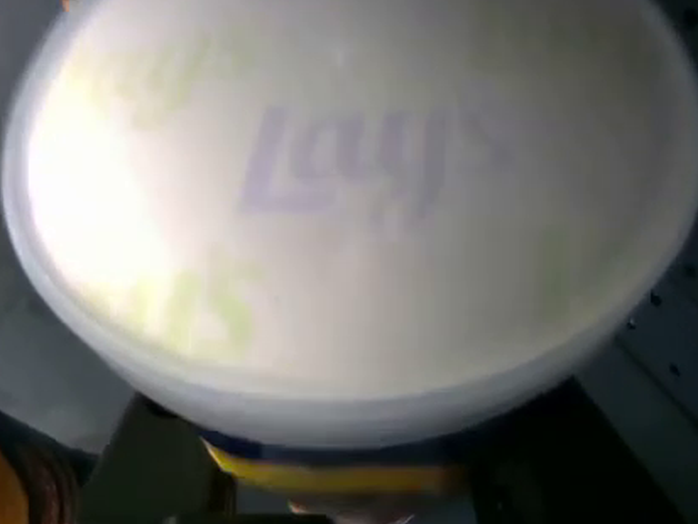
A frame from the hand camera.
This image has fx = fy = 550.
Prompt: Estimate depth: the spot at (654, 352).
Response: Approx. 244 millimetres

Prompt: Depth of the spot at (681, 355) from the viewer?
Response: Approx. 235 millimetres

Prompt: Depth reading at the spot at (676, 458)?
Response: Approx. 225 millimetres

